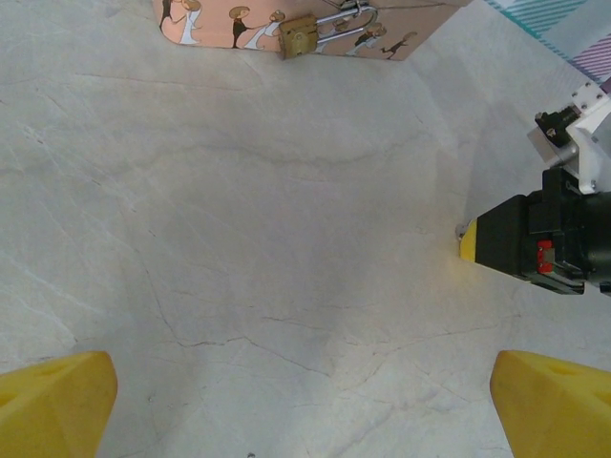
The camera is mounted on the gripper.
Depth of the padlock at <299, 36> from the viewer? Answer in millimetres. 257 mm
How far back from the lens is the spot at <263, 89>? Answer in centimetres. 26.9 cm
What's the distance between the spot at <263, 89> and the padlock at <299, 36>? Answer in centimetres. 4.3 cm
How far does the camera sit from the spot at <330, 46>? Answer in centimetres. 29.9 cm
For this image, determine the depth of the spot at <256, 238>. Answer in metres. 0.232 m
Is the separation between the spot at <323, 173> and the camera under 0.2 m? Nope
